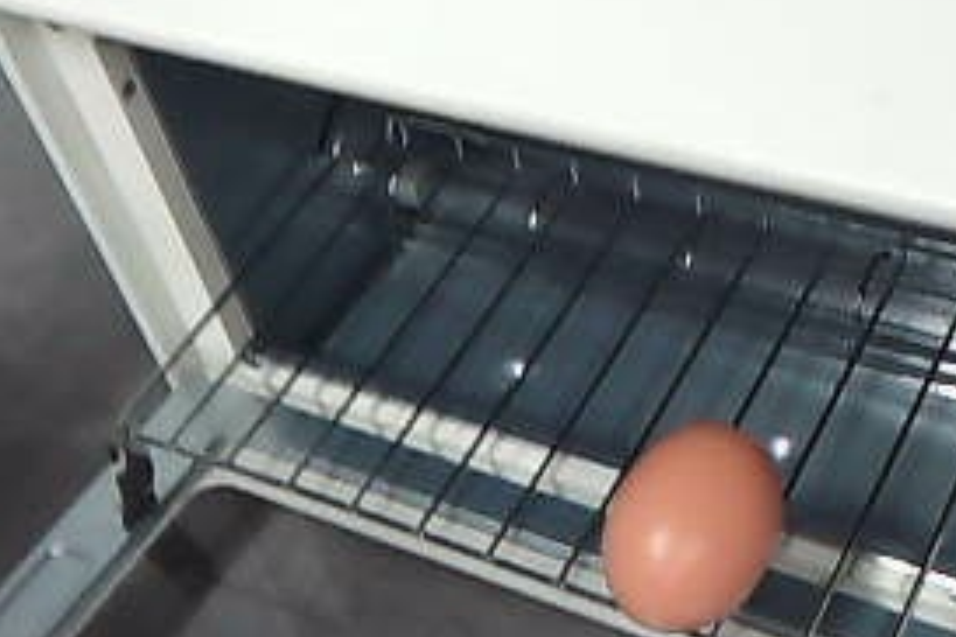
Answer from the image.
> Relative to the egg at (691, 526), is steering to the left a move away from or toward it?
away from
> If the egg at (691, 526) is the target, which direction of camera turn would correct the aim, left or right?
right
